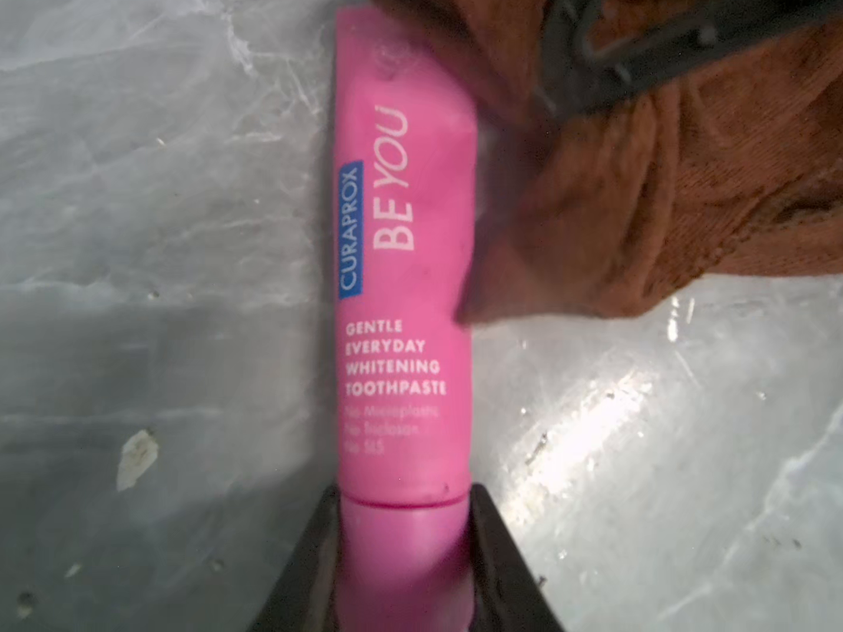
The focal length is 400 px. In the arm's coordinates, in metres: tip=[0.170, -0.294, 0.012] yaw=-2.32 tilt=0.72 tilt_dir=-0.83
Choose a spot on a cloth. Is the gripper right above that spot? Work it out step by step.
Cloth: pixel (721, 182)
Spot straight below the gripper: (416, 503)
Error right in the image ≈ 0.086 m
Error up in the image ≈ 0.077 m
Image right, in the arm's axes = (cos(yaw), sin(yaw)) = (cos(-2.32), sin(-2.32)) = (-0.681, -0.732)
Image up, in the arm's axes = (-sin(yaw), cos(yaw)) = (0.732, -0.681)
Move = error right × image right + error up × image up = 0.086 × (-0.681, -0.732) + 0.077 × (0.732, -0.681) = (-0.002, -0.115) m
Goal = tip + move = (0.170, -0.294) + (-0.002, -0.115) = (0.168, -0.409) m
Distance to move = √((-0.002)² + (-0.115)²) = 0.115 m
Lined up (within 0.02 m)? 0.115 ≥ 0.02, so no
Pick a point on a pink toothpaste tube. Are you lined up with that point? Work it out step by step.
Pink toothpaste tube: pixel (404, 268)
Spot straight below the gripper: (416, 503)
Error right in the image ≈ -0.004 m
Error up in the image ≈ 0.050 m
Image right, in the arm's axes = (cos(yaw), sin(yaw)) = (cos(-2.32), sin(-2.32)) = (-0.681, -0.732)
Image up, in the arm's axes = (-sin(yaw), cos(yaw)) = (0.732, -0.681)
Move = error right × image right + error up × image up = -0.004 × (-0.681, -0.732) + 0.050 × (0.732, -0.681) = (0.039, -0.031) m
Goal = tip + move = (0.170, -0.294) + (0.039, -0.031) = (0.209, -0.325) m
Distance to move = √(0.039² + (-0.031)²) = 0.050 m
Lined up (within 0.02 m)? 0.050 ≥ 0.02, so no
